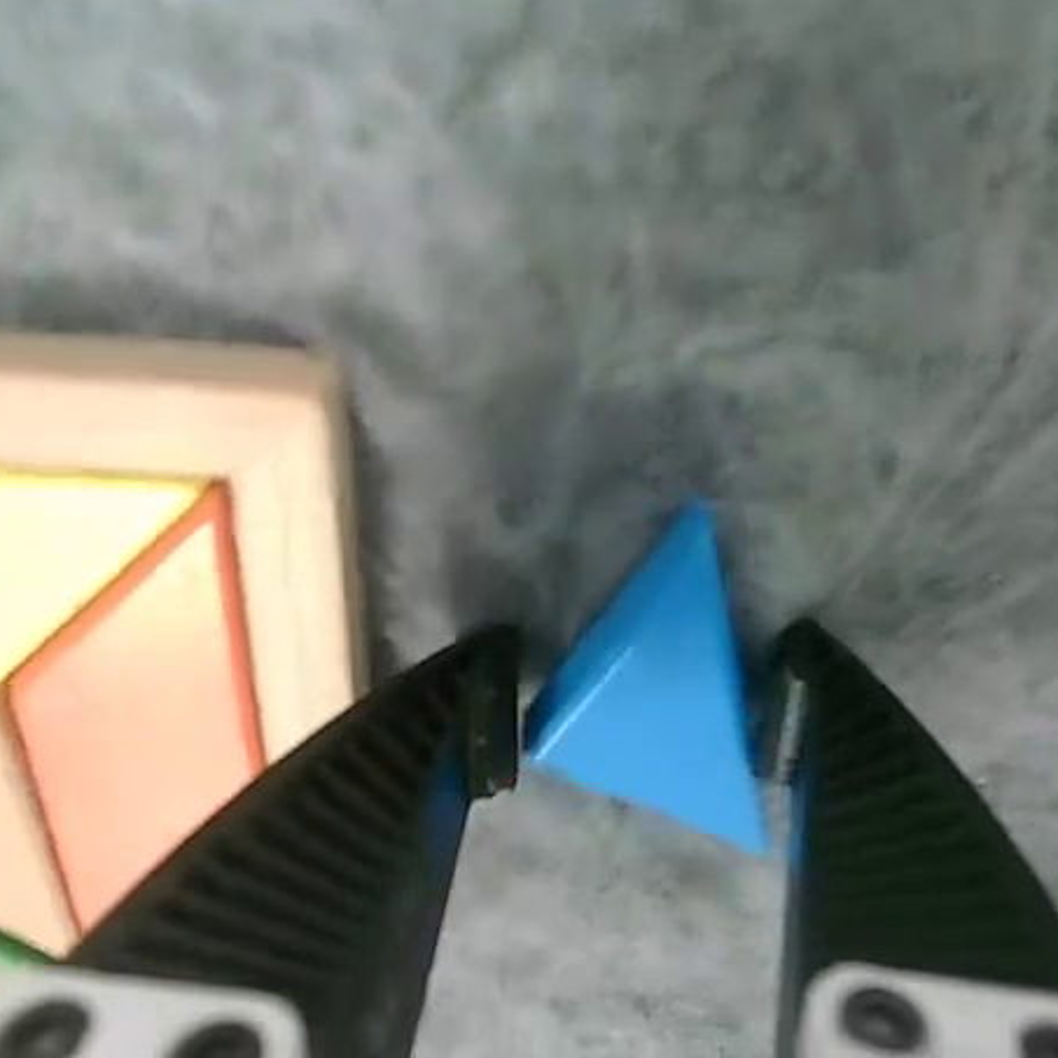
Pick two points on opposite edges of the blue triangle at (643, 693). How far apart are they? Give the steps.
Actual size ~ 2.4 cm
Edges: (528, 717), (743, 674)
Size in pixels = sqrt((743 - 528)**2 + (717 - 674)**2) = 219 px
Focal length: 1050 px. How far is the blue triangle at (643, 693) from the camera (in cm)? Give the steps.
Depth = focal length * actual size / size in pixels = 1050 * 2.4 / 219 = 11.5 cm
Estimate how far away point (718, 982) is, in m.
0.14
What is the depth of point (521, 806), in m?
0.12
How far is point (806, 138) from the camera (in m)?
0.08
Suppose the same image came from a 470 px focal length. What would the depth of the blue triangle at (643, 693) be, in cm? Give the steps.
Depth = focal length * actual size / size in pixels = 470 * 2.4 / 219 = 5.2 cm
